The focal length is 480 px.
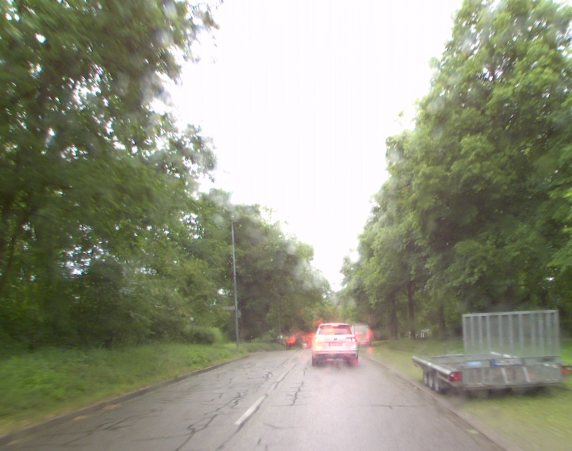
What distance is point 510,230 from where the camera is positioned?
18858 mm

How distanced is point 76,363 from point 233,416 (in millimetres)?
7421

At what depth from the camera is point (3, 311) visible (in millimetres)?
16009

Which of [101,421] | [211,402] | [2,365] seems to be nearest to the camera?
[101,421]

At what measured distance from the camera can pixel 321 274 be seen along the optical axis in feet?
178

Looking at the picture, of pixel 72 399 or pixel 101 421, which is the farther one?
pixel 72 399

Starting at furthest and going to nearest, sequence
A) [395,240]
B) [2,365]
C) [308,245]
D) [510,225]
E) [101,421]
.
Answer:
[308,245] > [395,240] > [510,225] > [2,365] > [101,421]

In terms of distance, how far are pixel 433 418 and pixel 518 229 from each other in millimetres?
13497

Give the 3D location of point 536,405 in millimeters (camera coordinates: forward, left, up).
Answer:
(7159, -4175, -2910)

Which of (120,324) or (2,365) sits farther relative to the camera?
(120,324)

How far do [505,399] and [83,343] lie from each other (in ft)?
49.4

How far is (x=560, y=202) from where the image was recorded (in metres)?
17.7

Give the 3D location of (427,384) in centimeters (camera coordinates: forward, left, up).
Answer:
(1043, -332, -361)

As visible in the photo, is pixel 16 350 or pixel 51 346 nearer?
pixel 16 350

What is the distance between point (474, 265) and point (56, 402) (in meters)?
15.4

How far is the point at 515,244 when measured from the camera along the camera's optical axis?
18145 mm

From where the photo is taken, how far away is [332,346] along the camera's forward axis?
17197 mm

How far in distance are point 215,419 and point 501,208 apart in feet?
54.5

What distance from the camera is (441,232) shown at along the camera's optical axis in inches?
845

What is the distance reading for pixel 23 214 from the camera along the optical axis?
14.9 metres

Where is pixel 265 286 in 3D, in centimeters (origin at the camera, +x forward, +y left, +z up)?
(4999, 192, -628)

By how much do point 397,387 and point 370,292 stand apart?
17041 mm

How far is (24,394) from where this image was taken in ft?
30.7
